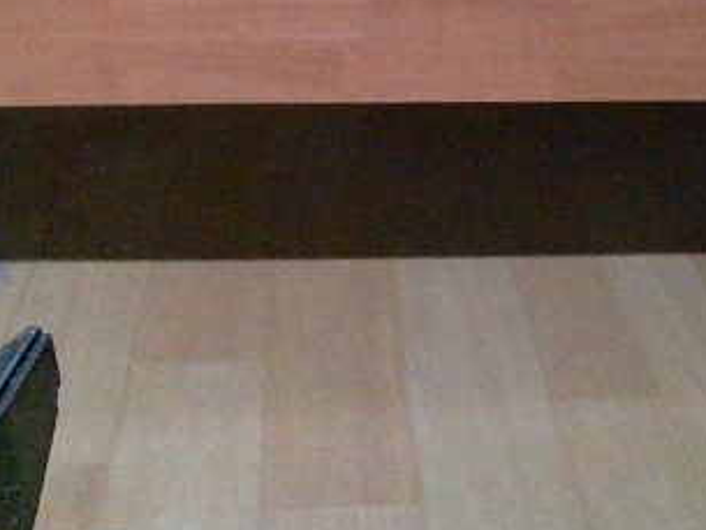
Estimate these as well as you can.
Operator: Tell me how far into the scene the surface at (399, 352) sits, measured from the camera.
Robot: 94 centimetres
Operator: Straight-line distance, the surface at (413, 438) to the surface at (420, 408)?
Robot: 4 centimetres
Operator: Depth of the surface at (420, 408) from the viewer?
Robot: 88 centimetres
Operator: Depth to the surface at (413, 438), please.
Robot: 85 centimetres
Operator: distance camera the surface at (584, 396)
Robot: 89 centimetres
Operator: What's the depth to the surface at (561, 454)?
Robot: 84 centimetres
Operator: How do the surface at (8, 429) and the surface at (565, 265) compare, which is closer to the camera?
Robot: the surface at (8, 429)
